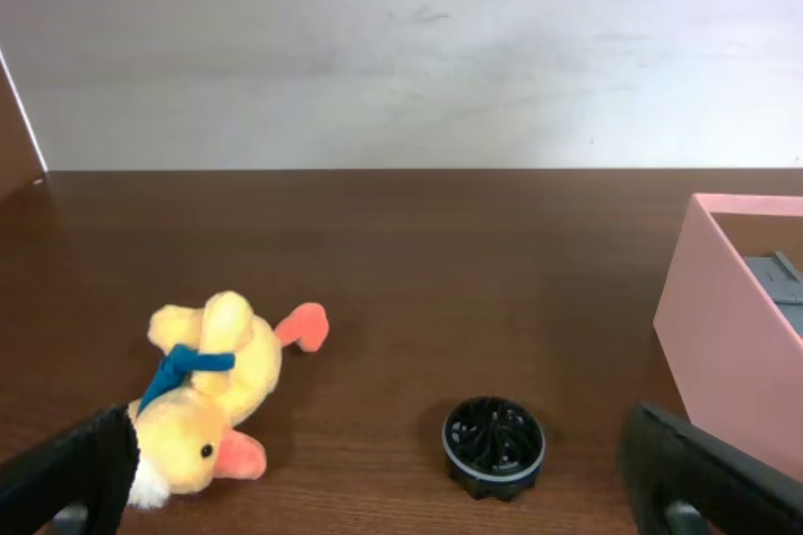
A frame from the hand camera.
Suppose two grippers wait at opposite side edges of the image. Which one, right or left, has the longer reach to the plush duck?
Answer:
Right.
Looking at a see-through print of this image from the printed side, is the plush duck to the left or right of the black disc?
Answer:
Left.
